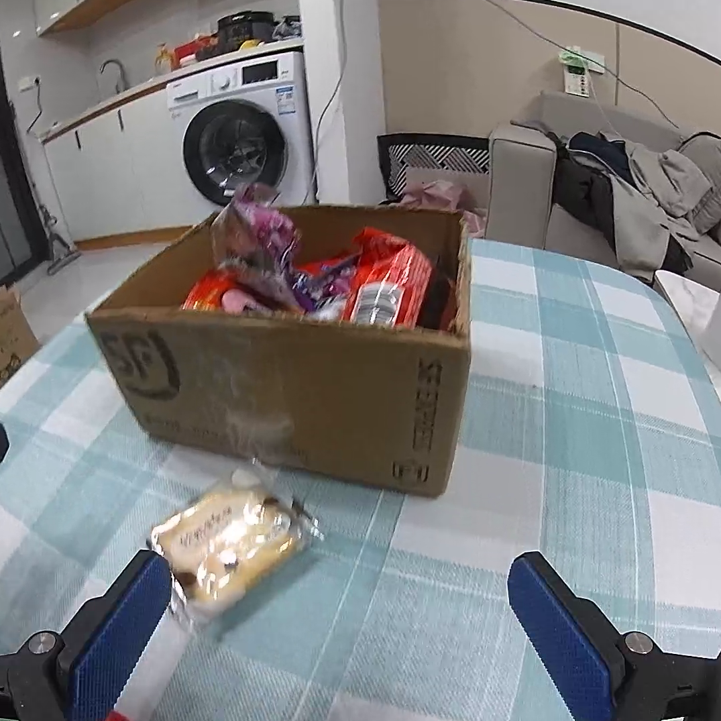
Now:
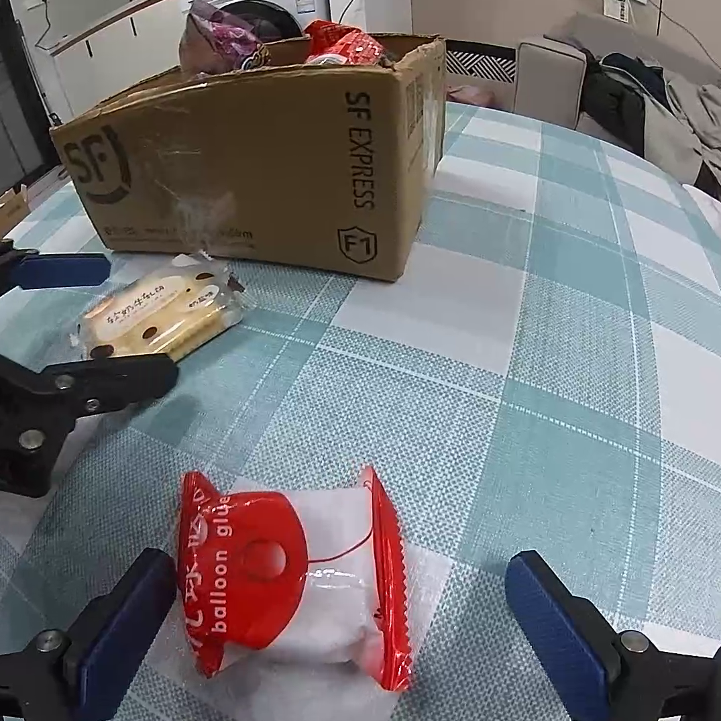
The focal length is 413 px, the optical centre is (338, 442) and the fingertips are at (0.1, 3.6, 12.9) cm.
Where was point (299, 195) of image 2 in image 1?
[360, 433]
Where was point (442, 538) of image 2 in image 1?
[497, 719]
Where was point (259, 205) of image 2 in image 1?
[318, 433]
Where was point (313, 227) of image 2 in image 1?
[369, 456]
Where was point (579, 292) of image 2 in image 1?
[588, 476]
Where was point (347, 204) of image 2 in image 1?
[406, 445]
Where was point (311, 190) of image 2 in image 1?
[373, 431]
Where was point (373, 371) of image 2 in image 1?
[432, 592]
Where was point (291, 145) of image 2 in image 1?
[358, 394]
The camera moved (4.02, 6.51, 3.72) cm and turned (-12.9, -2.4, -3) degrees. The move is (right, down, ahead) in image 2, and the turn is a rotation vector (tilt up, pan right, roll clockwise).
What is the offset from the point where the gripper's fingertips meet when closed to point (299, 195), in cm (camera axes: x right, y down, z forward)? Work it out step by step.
In image 1: (360, 433)
Lens distortion: too large to triangulate
Depth ≈ 16.9 cm
Right of the camera ≈ -1.9 cm
Down from the camera ≈ -11.6 cm
Offset = (right, down, depth) − fingertips = (-1.9, -11.6, 16.9) − (0.1, 3.6, 12.9) = (-2.0, -15.2, 4.0) cm
Would the fingertips close on that exact spot? no
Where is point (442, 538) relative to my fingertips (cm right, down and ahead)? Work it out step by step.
In image 1: (497, 719)
Lens distortion: too large to triangulate
Depth ≈ 13.8 cm
Right of the camera ≈ 3.6 cm
Down from the camera ≈ 3.4 cm
Offset = (right, down, depth) − fingertips = (3.6, 3.4, 13.8) − (0.1, 3.6, 12.9) = (3.5, -0.2, 0.9) cm
Would the fingertips close on that exact spot? maybe
